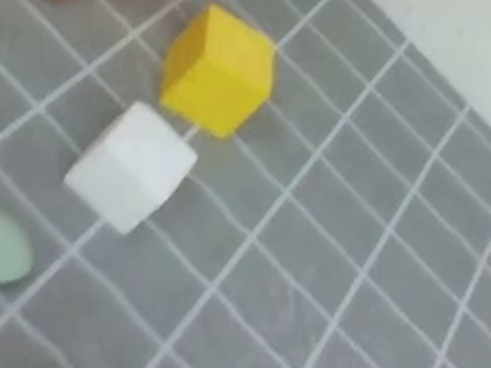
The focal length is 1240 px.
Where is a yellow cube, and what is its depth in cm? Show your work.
Pixel: (217, 76)
Endpoints: (191, 119), (247, 24)
Size in the image = sqrt((247 - 191)^2 + (119 - 24)^2) = 110 px
True size ≈ 4.8 cm
Depth = focal length * true size / size in the image = 1240 * 4.8 / 110 = 54.1 cm
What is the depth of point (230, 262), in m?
0.495
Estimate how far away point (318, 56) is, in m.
0.630
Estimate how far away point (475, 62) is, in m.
0.696
